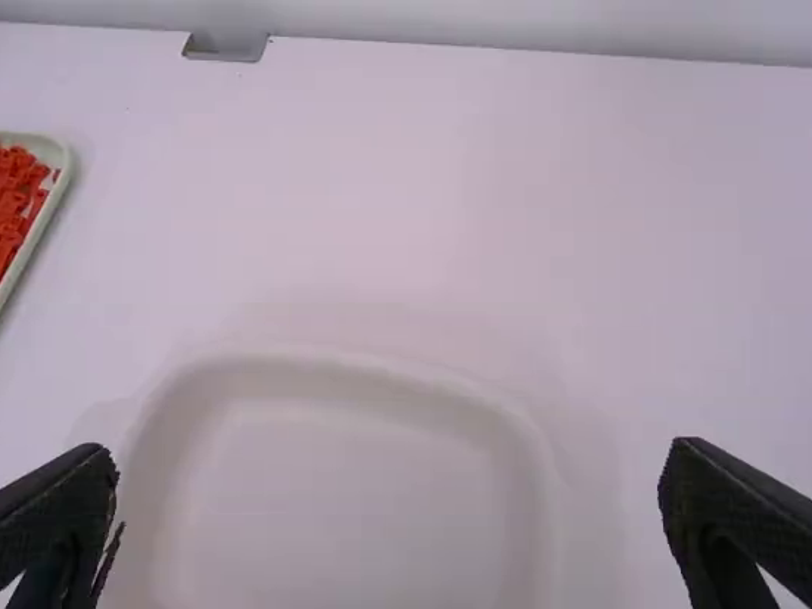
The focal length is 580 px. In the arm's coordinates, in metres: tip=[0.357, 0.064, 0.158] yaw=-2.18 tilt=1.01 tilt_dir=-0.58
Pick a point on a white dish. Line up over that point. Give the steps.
White dish: at (341, 366)
Spot straight below the gripper: (419, 563)
Error right in the image: about -0.033 m
Error up in the image: about 0.083 m
Image right, in the arm's axes = (cos(yaw), sin(yaw)) = (cos(-2.18), sin(-2.18)) = (-0.572, -0.820)
Image up, in the arm's axes = (-sin(yaw), cos(yaw)) = (0.820, -0.572)
Move = error right * image right + error up * image up = -0.033 * (-0.572, -0.820) + 0.083 * (0.820, -0.572) = (0.087, -0.020) m
New position = tip + move = (0.357, 0.064) + (0.087, -0.020) = (0.444, 0.044) m
Distance to move = sqrt(0.087^2 + (-0.020)^2) = 0.089 m
Lined up already (within 0.02 m)? 0.089 >= 0.02, so no
